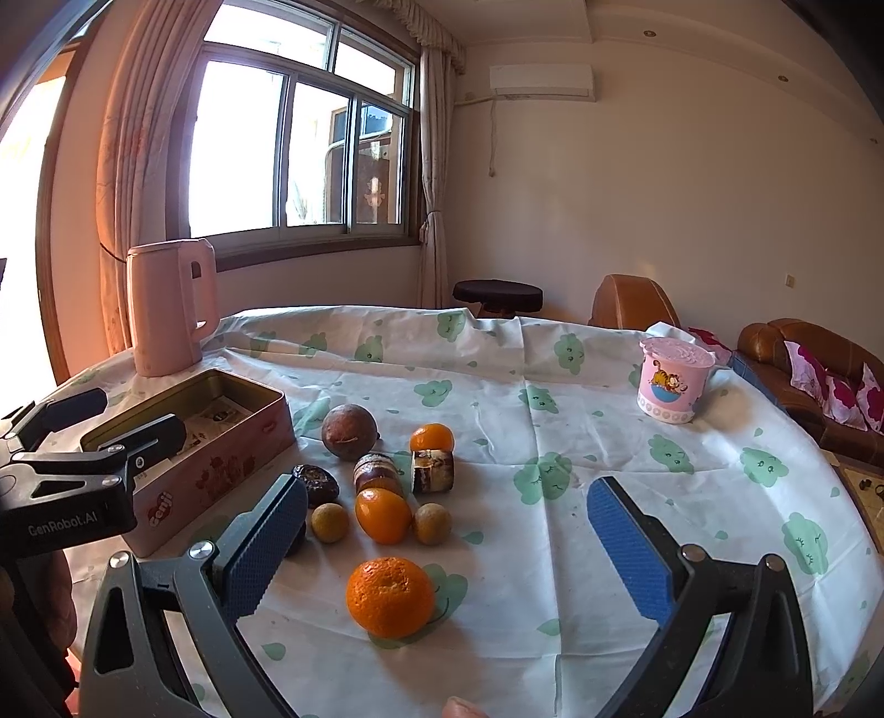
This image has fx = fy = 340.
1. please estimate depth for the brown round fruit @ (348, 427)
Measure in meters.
0.262 m
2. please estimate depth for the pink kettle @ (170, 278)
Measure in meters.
0.382 m
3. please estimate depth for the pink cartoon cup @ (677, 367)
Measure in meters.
0.321 m
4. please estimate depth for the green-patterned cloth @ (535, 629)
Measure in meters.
0.144 m
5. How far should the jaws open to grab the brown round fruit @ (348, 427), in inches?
1.8 in
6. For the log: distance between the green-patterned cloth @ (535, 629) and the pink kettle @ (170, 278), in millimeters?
612 mm
